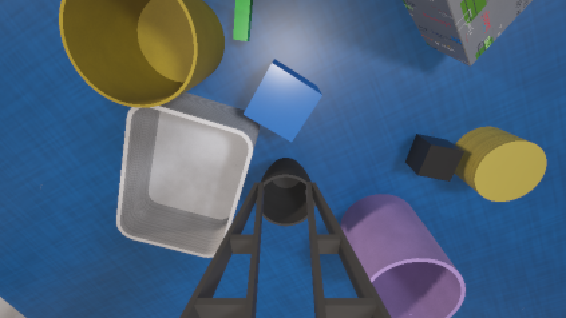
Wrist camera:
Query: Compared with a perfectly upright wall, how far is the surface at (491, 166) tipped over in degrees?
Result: 90°
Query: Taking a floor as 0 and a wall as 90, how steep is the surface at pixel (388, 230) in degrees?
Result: 90°
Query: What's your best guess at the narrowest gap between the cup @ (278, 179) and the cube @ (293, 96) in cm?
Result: 2.2 cm
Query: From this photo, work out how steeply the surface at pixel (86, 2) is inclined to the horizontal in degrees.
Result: 89°
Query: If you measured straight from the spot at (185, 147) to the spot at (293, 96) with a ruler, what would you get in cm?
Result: 11.2 cm
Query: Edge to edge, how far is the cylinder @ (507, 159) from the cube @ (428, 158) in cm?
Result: 0.9 cm
